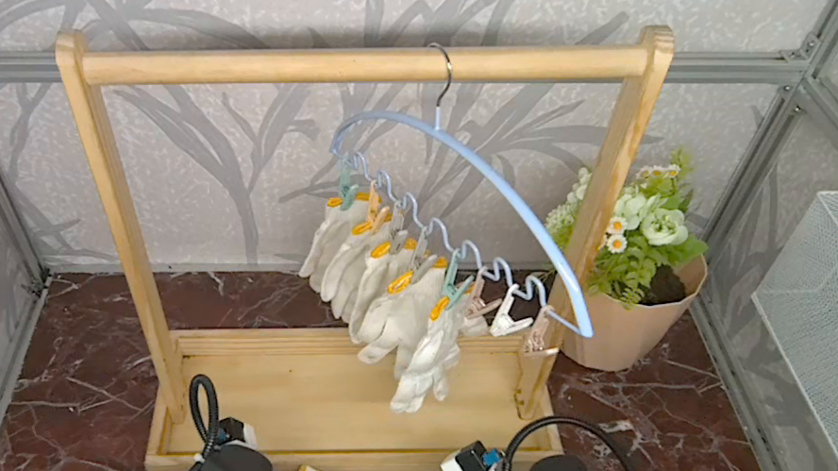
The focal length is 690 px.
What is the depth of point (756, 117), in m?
1.04
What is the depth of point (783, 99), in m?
1.00
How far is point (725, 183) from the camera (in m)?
1.14
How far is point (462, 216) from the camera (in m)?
1.20
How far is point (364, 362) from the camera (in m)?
0.94
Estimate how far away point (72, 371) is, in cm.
109.7
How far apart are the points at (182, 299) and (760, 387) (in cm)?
96.1
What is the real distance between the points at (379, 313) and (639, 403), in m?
0.46
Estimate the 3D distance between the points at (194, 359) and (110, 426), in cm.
16.1
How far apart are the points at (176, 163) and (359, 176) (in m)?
0.29
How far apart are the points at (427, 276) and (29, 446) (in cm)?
63.4
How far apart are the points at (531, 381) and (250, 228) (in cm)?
55.0
